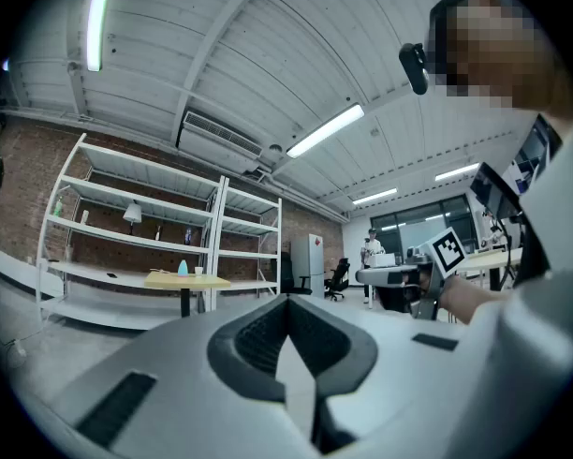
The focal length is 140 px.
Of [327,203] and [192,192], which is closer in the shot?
[192,192]

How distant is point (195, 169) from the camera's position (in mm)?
2032

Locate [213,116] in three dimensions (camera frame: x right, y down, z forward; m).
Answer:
(-1.074, -1.631, 1.586)

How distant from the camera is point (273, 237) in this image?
9.616 ft

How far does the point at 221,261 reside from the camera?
2120 millimetres

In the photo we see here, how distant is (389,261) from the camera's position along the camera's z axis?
2366mm

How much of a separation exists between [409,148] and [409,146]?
0.175 feet

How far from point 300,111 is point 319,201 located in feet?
8.63

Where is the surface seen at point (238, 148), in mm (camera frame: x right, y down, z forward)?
(-770, -1284, 2002)

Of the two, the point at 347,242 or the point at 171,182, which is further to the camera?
the point at 347,242

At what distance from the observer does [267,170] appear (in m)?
2.57

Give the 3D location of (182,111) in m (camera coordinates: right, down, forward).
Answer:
(-1.354, -1.502, 1.247)

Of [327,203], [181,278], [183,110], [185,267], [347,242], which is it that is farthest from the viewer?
[347,242]

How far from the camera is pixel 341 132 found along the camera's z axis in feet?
6.03

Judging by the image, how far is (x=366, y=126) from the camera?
1712 millimetres

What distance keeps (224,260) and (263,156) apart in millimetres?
1999

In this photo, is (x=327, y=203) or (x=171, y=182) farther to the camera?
(x=327, y=203)

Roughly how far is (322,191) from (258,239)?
7.242ft

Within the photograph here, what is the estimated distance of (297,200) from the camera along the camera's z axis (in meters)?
3.44

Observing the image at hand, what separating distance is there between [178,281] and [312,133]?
2099mm

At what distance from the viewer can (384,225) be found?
419.5 centimetres

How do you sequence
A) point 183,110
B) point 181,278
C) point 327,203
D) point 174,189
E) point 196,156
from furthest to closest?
point 327,203
point 196,156
point 174,189
point 183,110
point 181,278

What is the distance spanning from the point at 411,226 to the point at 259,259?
4.53 m
